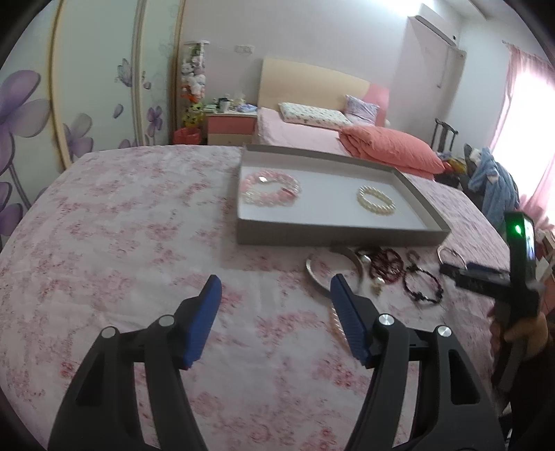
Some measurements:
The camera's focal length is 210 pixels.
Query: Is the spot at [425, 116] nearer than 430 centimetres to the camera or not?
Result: yes
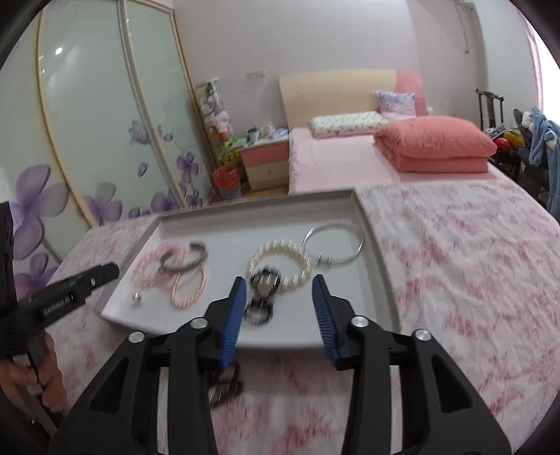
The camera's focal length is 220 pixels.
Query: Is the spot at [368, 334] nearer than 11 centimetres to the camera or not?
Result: yes
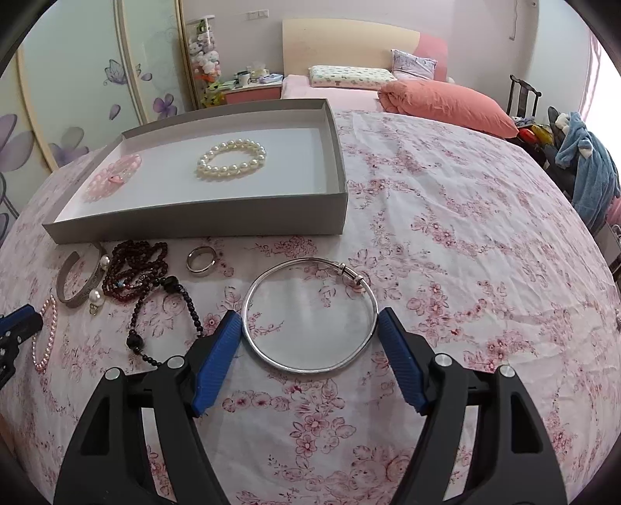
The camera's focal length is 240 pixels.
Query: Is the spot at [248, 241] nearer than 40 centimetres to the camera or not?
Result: yes
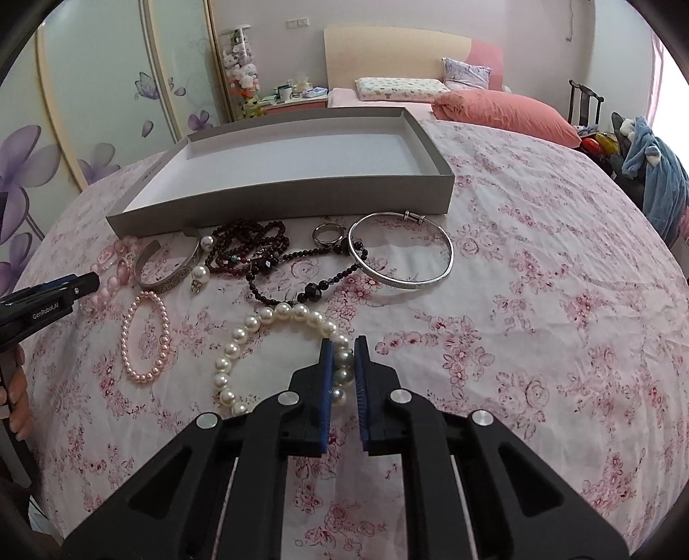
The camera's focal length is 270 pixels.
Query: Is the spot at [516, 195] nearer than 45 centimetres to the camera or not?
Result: yes
